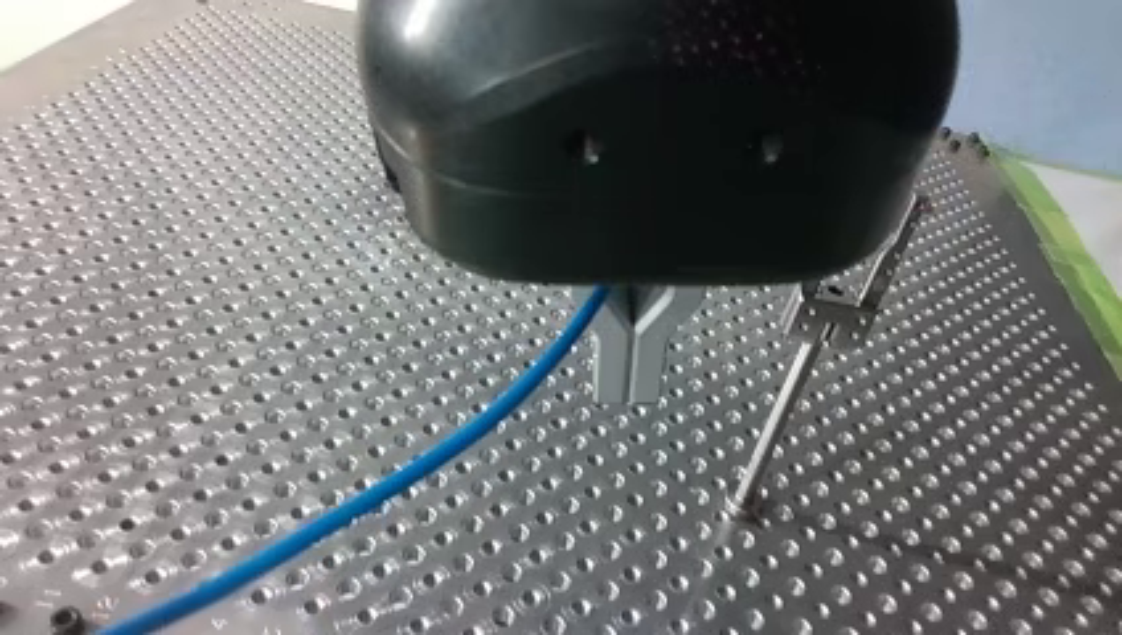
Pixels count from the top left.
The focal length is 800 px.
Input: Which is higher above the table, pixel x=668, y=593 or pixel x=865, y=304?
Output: Pixel x=865, y=304
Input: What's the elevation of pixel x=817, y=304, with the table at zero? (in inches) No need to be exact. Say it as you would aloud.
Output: Five inches
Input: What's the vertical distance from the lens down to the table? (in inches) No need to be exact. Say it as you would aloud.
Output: Eleven inches
